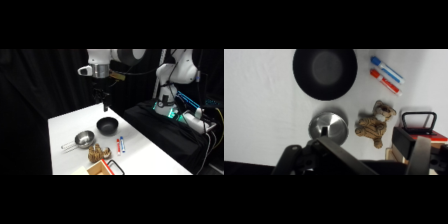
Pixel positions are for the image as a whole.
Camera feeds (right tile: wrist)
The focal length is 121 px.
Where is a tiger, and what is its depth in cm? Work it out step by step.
Pixel: (375, 123)
Edge pixels: (367, 137), (382, 102)
Size in pixels = √((382 - 367)² + (137 - 102)²) = 38 px
True size ≈ 12.6 cm
Depth = focal length · true size / size in pixels = 121 · 12.6 / 38 = 40.1 cm
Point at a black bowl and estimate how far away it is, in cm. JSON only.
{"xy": [325, 73], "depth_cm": 38.9}
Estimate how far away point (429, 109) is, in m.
0.404
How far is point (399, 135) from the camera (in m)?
0.134
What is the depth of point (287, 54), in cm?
37.9
